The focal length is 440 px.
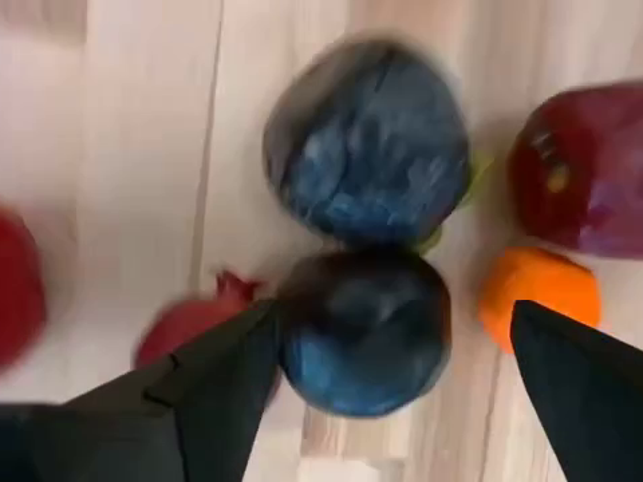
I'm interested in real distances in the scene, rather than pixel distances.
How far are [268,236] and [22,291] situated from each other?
0.073 metres

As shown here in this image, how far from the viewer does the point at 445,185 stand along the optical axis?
11.5 cm

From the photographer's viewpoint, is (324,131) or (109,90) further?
(109,90)

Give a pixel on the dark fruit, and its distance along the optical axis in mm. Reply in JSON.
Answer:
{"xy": [362, 328], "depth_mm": 115}

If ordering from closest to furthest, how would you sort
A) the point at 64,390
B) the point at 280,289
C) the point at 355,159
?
1. the point at 355,159
2. the point at 280,289
3. the point at 64,390

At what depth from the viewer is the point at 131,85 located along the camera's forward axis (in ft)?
0.490

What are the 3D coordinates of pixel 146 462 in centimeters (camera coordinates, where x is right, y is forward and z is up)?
(-2.1, 5.4, -2.7)

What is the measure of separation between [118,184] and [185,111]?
1.31 inches

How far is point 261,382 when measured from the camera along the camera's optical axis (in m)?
0.094

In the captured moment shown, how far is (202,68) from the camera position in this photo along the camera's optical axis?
0.493 feet

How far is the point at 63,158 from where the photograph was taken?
0.495 ft

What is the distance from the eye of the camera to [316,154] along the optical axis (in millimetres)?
109

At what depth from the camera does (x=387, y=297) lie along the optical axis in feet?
0.387

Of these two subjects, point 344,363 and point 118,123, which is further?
point 118,123

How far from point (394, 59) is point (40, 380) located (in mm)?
158

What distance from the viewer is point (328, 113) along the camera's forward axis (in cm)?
10.9

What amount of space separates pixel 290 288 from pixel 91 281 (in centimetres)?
7.4

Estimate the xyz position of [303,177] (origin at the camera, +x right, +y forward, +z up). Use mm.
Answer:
(-4, 111, 16)
